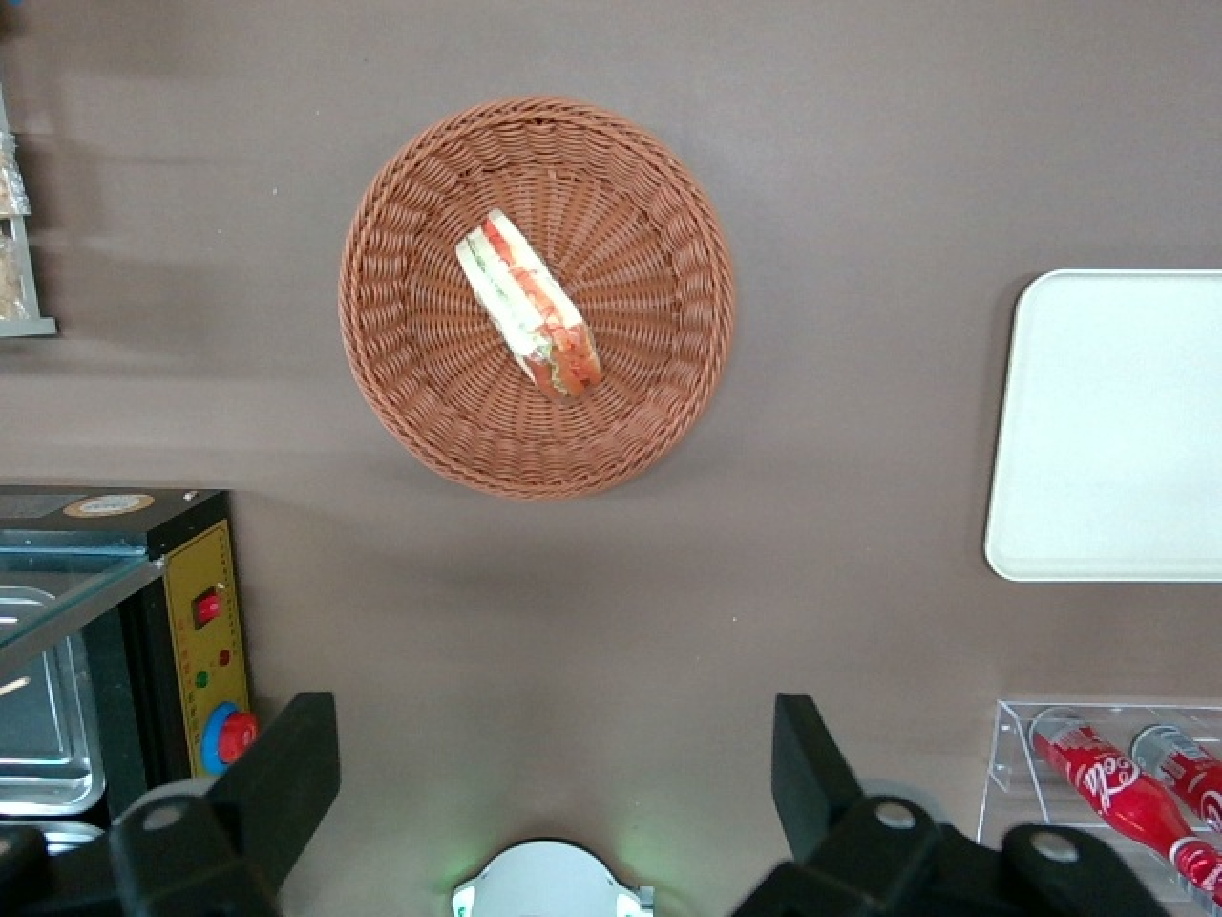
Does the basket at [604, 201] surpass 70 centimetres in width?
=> No
